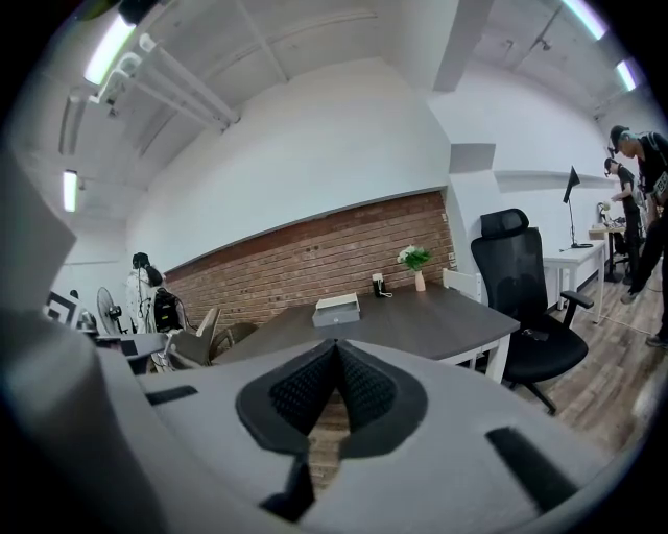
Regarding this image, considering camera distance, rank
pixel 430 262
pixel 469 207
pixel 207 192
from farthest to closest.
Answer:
pixel 207 192
pixel 430 262
pixel 469 207

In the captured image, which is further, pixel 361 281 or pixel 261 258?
pixel 261 258

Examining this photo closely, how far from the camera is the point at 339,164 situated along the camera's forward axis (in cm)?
103.4

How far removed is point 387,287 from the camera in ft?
3.785

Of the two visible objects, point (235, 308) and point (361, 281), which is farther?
point (235, 308)

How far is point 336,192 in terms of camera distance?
1.051m

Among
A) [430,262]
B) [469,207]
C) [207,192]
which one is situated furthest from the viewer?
[207,192]

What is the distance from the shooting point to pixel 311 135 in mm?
1059

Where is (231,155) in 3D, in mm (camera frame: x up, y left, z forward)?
(1048, 1038, 1214)

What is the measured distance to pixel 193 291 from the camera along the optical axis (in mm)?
1566

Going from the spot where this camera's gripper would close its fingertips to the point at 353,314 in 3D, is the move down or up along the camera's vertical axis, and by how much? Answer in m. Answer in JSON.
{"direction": "down", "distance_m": 0.205}

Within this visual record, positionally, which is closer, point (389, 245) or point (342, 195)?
point (342, 195)

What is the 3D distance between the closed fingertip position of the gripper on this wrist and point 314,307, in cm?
110.5

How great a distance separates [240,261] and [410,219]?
1541 mm

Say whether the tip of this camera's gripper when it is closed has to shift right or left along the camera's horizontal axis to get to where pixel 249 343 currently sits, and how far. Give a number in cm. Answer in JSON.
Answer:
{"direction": "left", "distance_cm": 43.5}

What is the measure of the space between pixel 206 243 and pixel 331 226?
1.273m

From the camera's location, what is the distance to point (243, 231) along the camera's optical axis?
121.2 centimetres

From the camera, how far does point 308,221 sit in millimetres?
1242

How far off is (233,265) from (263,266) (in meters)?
0.379

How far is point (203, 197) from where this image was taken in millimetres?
1303

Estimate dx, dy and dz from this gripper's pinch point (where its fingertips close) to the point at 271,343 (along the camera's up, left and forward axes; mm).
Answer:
(-336, 298, 562)

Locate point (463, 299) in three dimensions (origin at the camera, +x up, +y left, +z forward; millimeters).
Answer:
(-182, -608, 621)

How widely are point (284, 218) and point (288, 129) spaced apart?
811 millimetres

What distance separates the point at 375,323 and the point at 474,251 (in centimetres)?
78.0

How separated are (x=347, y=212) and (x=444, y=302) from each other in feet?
2.934

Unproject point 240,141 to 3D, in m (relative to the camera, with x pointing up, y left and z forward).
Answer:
(1.191, 0.944, 1.189)

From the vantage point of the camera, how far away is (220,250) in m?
1.433
